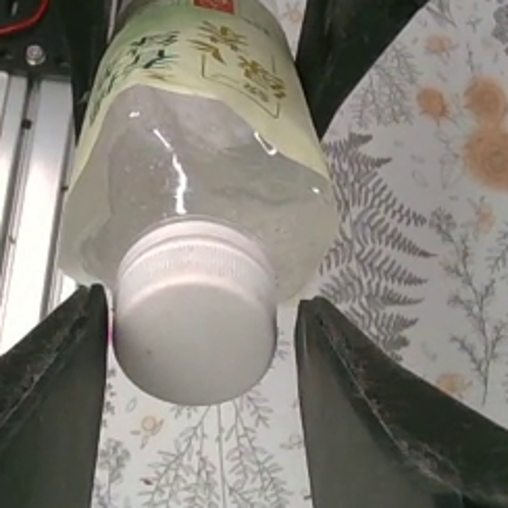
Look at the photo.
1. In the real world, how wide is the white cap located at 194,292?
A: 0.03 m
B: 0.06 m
A: 0.03 m
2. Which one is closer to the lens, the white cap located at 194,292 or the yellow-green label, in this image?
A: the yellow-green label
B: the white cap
B: the white cap
